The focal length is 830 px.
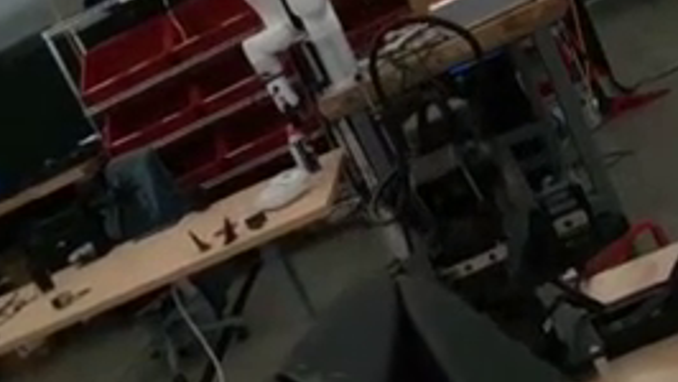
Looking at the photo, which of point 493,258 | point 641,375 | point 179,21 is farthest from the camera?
point 179,21

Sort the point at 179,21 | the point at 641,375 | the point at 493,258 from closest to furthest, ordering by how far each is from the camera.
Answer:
1. the point at 493,258
2. the point at 641,375
3. the point at 179,21

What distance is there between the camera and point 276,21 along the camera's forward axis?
8.068 ft

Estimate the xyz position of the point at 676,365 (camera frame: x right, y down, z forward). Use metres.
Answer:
(0.303, 0.157, 0.745)

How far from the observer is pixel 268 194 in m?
2.632

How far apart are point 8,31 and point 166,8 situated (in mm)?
1083

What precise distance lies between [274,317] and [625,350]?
3.051 metres

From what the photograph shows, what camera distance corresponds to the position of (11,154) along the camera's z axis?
4971 millimetres

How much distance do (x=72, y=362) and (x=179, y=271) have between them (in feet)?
8.443

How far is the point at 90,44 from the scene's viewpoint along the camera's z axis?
4.855 meters

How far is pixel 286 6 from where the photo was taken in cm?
242.3

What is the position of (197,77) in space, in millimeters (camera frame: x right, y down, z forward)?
(-825, -661, 4790)

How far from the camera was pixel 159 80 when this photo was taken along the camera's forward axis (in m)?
4.749

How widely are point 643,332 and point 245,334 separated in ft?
9.909

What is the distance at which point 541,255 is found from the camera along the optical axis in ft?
2.001

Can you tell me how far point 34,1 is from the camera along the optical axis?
504.5 cm

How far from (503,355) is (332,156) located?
266.7 cm

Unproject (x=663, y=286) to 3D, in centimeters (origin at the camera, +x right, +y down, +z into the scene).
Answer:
(31.6, 9.3, 80.7)

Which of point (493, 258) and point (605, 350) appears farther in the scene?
point (605, 350)

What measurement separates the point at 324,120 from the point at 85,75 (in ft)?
8.703

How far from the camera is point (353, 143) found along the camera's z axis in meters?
2.553

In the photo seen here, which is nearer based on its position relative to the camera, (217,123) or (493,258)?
(493,258)
